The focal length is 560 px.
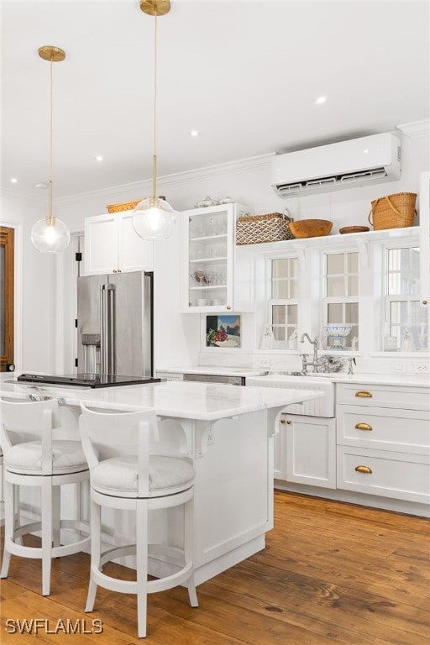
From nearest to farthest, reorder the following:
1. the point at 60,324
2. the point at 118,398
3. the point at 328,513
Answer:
the point at 118,398, the point at 328,513, the point at 60,324

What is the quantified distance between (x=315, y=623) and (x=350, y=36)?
2837mm

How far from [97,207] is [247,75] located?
3.26 m

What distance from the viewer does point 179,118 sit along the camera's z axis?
13.5 feet

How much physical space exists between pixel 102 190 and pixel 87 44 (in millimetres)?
3175

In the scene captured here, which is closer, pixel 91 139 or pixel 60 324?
pixel 91 139

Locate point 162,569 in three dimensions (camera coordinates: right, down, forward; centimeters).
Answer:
(-25, 118, 268)

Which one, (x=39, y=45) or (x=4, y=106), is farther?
(x=4, y=106)

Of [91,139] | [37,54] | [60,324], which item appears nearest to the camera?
[37,54]

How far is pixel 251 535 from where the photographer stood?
299 centimetres

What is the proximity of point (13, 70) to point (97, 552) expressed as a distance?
9.10ft

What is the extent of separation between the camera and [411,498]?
12.3 feet

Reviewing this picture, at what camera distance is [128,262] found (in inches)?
209

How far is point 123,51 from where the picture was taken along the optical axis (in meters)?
3.14

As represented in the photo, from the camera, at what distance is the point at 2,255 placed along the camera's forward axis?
241 inches

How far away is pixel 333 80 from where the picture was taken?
137 inches

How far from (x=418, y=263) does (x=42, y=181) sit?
3.85 metres

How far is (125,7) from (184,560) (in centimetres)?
261

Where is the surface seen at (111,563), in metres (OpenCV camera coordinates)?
(-0.53, 1.23, 2.88)

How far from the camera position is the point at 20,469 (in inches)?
105

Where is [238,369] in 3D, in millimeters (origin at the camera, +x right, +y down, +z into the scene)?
(216, 420, 5086)

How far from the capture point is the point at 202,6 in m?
2.70

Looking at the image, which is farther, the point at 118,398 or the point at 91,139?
the point at 91,139
